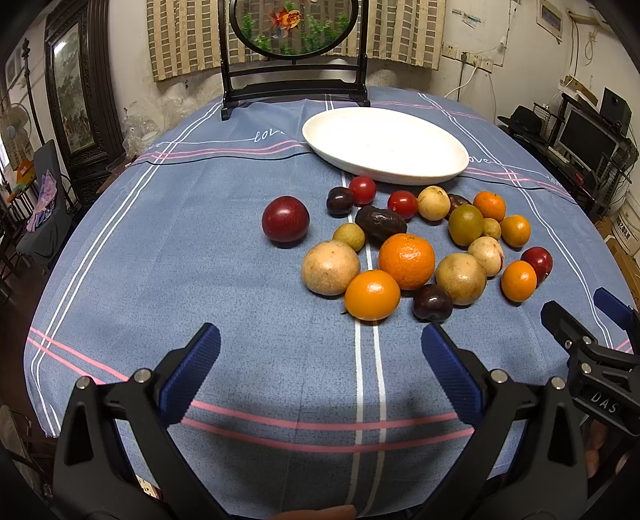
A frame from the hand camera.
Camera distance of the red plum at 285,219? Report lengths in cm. 20.3 cm, roughly.
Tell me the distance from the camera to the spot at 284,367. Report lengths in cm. The spot at 284,367 sits about 14.7 cm away.
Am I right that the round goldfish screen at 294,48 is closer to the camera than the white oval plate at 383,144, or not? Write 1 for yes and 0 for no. 0
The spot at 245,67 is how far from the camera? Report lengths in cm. Depth: 90.2 cm.
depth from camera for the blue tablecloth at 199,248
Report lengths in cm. Its depth is about 21.9 cm.
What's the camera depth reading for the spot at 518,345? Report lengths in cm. Looks like 14.4 cm.
